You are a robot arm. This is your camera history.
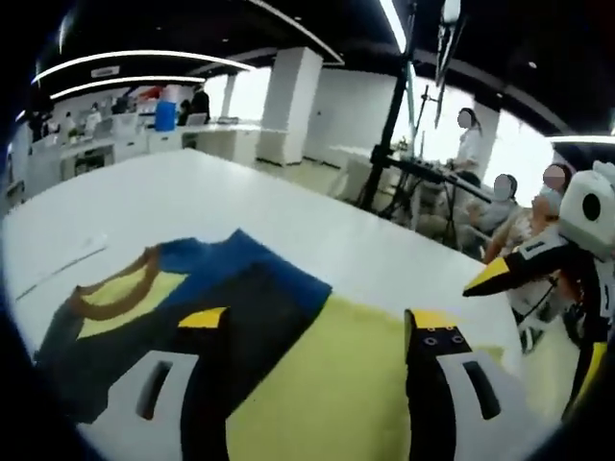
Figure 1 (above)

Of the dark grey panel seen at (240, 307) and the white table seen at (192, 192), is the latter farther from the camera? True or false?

true

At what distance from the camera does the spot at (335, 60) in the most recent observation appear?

3801 millimeters

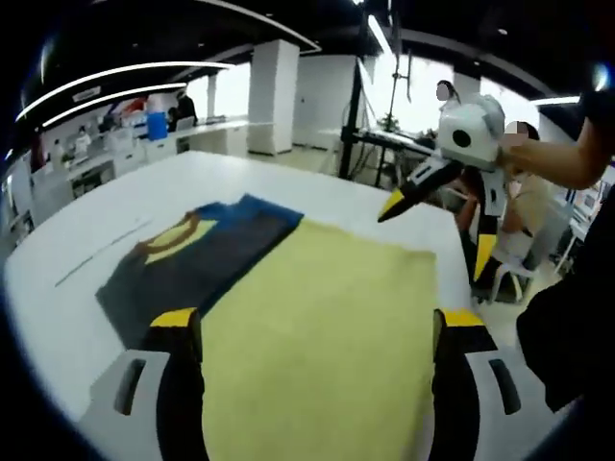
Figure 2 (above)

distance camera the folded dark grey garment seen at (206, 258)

247 millimeters

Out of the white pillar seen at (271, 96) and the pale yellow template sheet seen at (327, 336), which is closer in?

the pale yellow template sheet

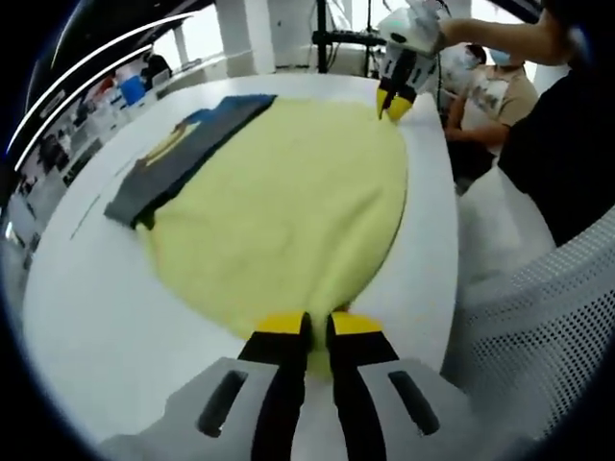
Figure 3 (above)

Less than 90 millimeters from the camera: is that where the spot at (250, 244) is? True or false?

false

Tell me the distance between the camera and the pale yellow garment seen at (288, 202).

176 millimeters

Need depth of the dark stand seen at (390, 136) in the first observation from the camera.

544 millimeters

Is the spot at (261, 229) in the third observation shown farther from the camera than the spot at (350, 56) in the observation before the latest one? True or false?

false

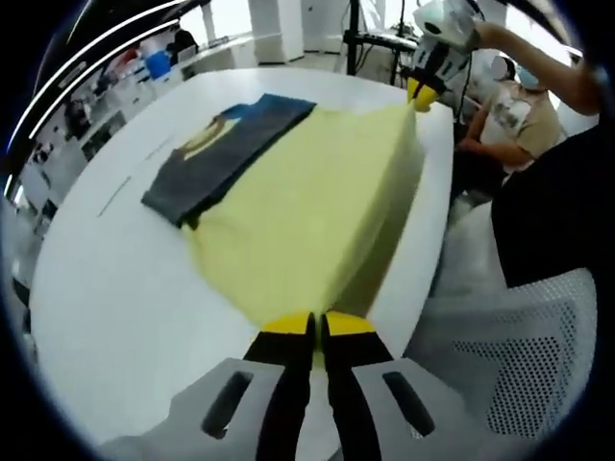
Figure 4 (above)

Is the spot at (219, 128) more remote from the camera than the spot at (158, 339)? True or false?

true

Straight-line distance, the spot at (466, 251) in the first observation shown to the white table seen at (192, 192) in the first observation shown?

1596 millimeters

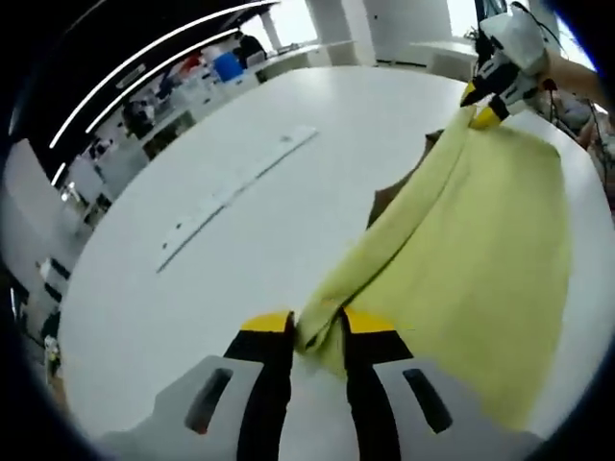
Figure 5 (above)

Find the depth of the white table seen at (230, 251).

185 millimeters

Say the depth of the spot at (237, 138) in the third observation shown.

254 millimeters

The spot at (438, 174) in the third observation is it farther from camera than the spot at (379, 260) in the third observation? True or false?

true

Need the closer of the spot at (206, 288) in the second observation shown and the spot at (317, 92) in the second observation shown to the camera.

the spot at (206, 288) in the second observation shown

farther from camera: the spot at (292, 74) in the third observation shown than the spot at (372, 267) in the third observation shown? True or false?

true

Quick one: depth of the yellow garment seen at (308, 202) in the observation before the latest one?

210 millimeters

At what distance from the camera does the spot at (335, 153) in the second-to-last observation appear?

254 millimeters

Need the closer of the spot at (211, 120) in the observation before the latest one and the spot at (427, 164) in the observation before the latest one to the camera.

the spot at (427, 164) in the observation before the latest one

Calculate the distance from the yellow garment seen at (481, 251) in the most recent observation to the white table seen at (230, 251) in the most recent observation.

220 millimeters

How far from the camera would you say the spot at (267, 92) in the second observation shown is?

3569 millimeters

